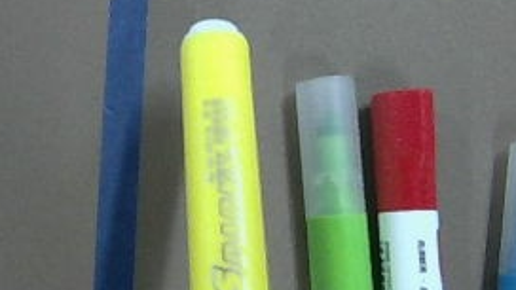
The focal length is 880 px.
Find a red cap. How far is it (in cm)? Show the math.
Position in the image: (403, 114)
Endpoints: (401, 90), (407, 209)
Apparent span = √((407 − 401)² + (209 − 90)²) = 119 px
Actual span ≈ 3.1 cm
Distance = focal length × actual span / apparent span = 880 × 3.1 / 119 = 22.9 cm
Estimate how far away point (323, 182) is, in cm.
22.4
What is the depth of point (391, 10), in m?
0.240
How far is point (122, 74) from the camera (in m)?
0.230
